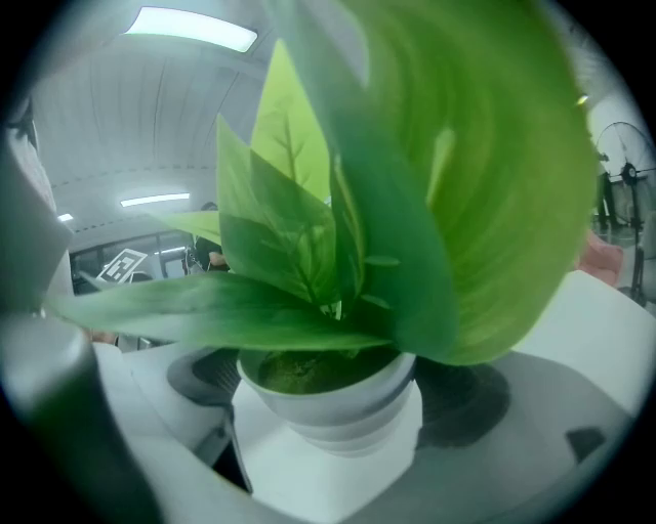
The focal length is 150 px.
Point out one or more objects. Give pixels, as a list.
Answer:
- pot (328, 394)
- leaves (410, 205)

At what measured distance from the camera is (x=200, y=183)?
225.7 centimetres

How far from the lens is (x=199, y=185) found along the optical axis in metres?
2.305

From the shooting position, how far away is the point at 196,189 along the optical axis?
7.740 ft
